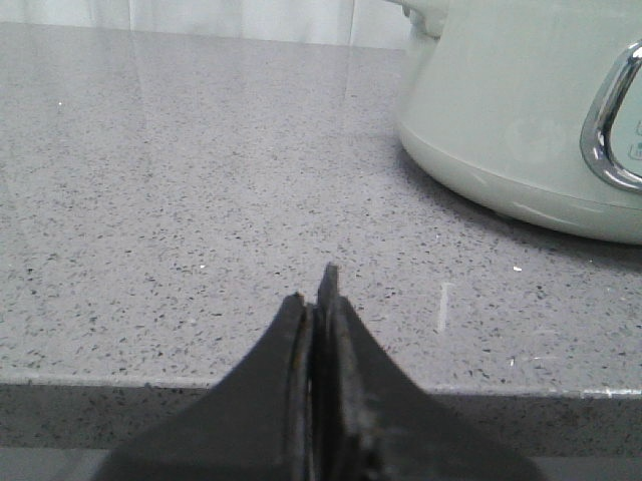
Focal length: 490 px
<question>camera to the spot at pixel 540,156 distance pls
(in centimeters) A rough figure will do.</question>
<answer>Somewhere near 25 centimeters.</answer>
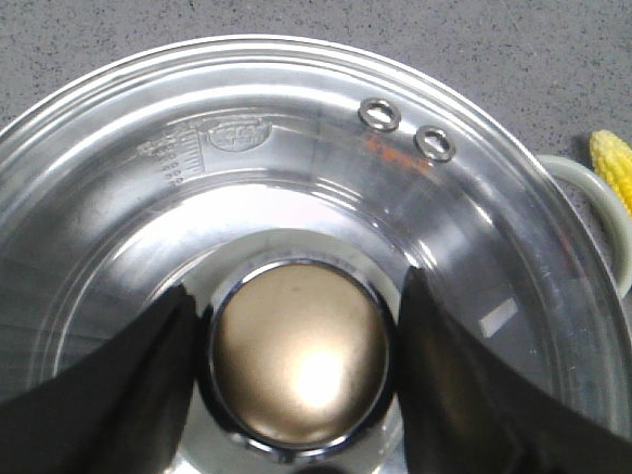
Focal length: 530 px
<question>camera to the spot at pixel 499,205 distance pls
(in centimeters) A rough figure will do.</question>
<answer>Somewhere near 21 centimeters.</answer>
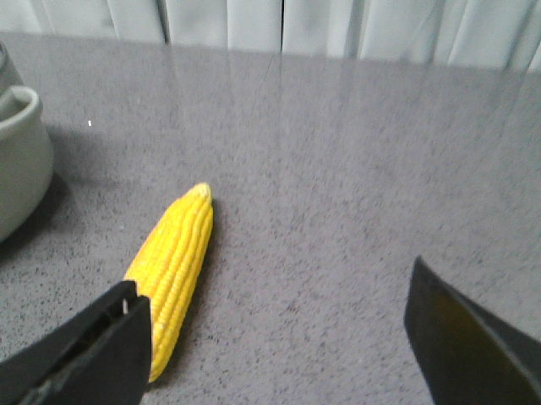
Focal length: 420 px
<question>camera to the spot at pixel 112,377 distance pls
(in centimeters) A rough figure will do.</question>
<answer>Somewhere near 9 centimeters.</answer>
